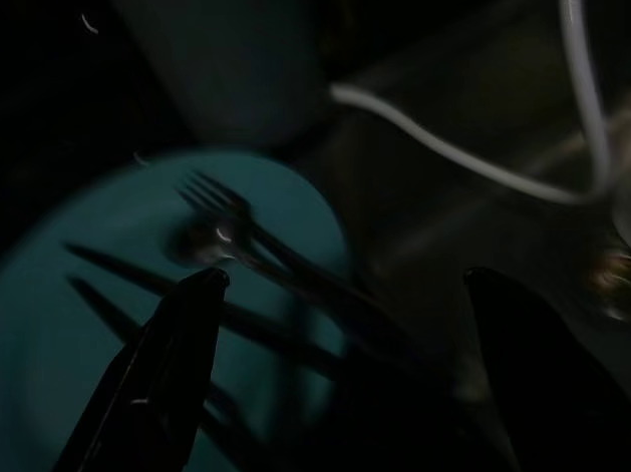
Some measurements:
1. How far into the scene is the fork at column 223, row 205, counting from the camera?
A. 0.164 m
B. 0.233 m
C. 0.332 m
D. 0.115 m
B
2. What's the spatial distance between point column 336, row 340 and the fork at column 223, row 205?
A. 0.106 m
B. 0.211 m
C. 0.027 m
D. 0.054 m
A
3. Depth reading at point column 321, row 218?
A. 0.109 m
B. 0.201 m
B
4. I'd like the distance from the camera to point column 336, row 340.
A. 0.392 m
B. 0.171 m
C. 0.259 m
B
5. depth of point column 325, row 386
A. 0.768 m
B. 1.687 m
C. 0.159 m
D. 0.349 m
C
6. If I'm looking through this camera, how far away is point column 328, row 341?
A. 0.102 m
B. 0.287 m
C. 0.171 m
C
